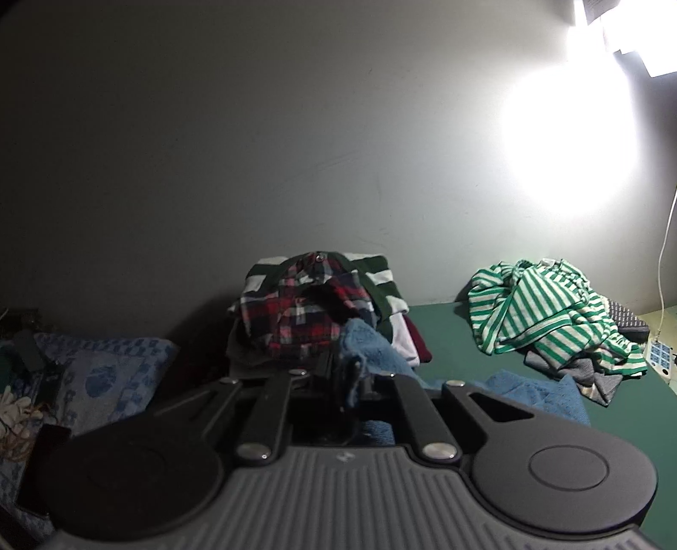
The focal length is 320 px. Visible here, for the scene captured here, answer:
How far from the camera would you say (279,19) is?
37.1 centimetres

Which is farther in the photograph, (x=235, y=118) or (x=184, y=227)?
(x=184, y=227)

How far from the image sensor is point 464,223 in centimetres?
54.6

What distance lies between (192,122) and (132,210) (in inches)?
7.73

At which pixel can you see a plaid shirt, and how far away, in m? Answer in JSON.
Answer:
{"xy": [308, 309], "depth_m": 0.401}

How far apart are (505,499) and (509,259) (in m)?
0.630

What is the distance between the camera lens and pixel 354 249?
1.814ft

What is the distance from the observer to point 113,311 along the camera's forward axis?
0.564m

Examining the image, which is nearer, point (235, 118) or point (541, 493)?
point (541, 493)

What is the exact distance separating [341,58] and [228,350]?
456 millimetres

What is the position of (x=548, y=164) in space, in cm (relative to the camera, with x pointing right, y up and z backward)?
(41.1, 22.1, -49.9)

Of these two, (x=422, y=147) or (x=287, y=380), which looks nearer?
(x=287, y=380)

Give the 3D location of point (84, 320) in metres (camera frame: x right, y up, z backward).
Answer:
(-0.603, -0.103, -0.565)

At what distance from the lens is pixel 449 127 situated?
1.541ft

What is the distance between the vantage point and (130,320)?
576 mm

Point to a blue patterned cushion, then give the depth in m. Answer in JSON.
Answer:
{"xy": [99, 377], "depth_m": 0.418}

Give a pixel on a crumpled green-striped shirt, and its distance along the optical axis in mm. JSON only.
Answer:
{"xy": [547, 309], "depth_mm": 437}

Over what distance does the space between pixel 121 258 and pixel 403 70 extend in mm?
611

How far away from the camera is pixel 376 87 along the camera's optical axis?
1.432 feet

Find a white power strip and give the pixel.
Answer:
(660, 356)

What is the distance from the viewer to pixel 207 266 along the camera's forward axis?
1.785 feet
